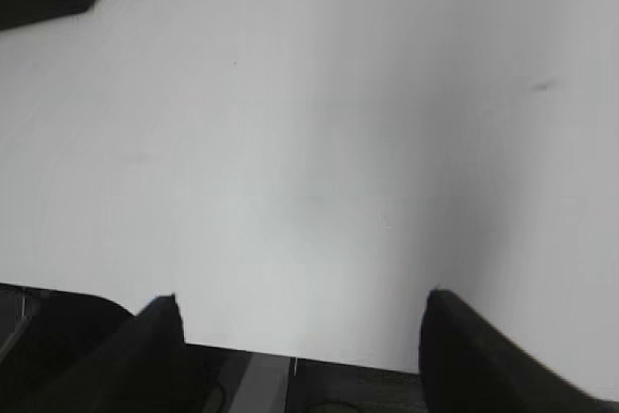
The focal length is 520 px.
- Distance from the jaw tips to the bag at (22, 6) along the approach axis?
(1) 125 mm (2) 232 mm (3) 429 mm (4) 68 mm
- (2) 232 mm
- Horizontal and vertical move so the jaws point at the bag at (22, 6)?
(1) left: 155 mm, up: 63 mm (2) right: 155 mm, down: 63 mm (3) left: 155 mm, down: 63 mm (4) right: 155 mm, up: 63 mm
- (1) left: 155 mm, up: 63 mm
